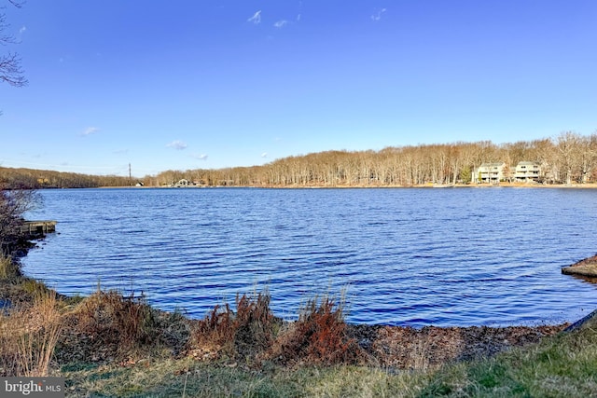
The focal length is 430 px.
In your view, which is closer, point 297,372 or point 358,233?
point 297,372

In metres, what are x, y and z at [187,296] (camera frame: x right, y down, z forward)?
(-3.91, 3.46, 15.17)

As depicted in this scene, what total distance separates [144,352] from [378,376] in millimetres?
4349

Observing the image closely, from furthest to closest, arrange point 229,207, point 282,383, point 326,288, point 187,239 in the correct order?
point 229,207, point 187,239, point 326,288, point 282,383

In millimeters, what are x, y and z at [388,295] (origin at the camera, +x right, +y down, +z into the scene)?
(3241, 3459, 15453)

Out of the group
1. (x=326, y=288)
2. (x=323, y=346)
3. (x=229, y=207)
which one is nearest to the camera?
(x=323, y=346)

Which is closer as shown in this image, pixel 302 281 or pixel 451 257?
pixel 302 281

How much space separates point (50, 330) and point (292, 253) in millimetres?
16730

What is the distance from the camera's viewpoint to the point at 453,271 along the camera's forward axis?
64.2ft

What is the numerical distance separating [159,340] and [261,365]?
253 centimetres

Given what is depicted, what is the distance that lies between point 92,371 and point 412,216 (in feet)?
140

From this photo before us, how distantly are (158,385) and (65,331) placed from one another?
3.93 metres

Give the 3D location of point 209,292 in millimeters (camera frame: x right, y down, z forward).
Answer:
(-3285, 3440, 15828)

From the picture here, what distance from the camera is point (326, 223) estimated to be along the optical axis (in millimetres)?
41469

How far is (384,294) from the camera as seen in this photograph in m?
15.6

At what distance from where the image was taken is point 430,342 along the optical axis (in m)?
9.60

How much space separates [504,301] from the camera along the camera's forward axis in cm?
1464

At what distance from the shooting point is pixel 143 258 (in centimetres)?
2366

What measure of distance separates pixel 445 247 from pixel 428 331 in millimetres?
16781

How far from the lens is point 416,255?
23672mm

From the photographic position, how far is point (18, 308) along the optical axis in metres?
10.5

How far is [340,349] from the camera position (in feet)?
25.8

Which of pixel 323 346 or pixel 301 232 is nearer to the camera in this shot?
pixel 323 346
